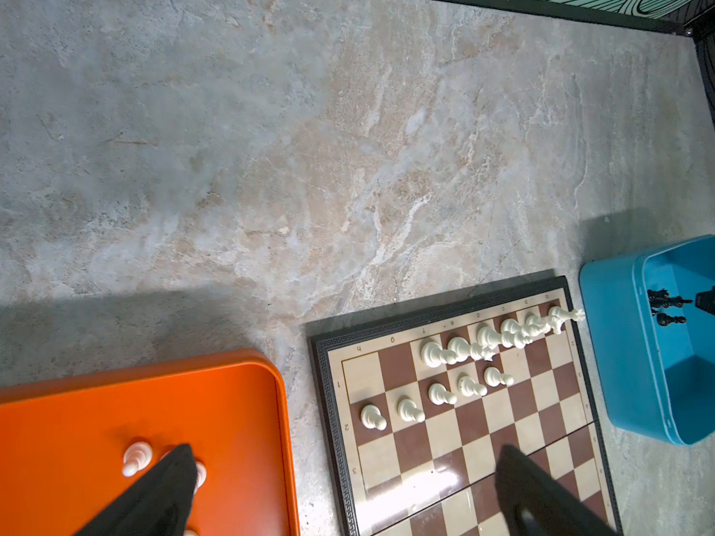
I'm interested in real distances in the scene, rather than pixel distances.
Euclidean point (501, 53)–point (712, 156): 43 cm
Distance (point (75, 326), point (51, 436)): 6 cm
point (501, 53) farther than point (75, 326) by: 18 cm
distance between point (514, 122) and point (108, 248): 41 cm
